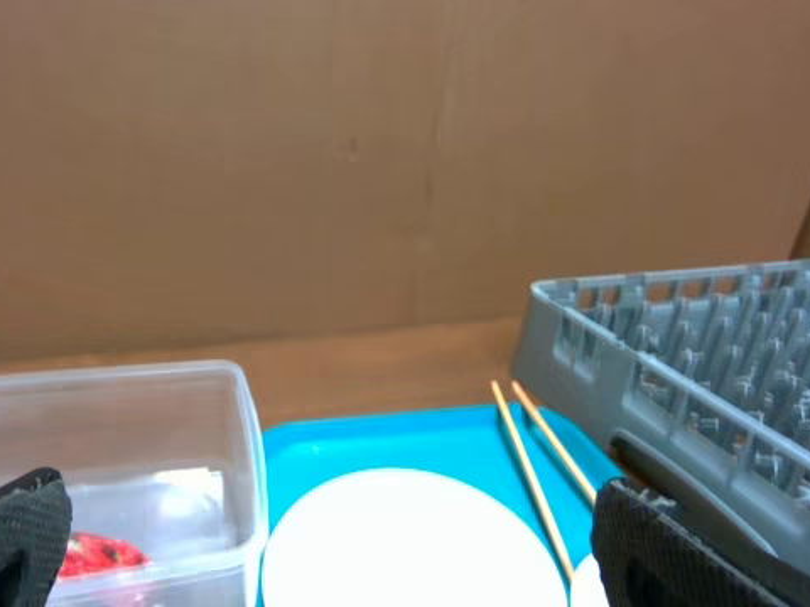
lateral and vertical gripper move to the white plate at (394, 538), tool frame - 4.2 cm right / 24.5 cm down
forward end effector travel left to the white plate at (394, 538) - 20.3 cm
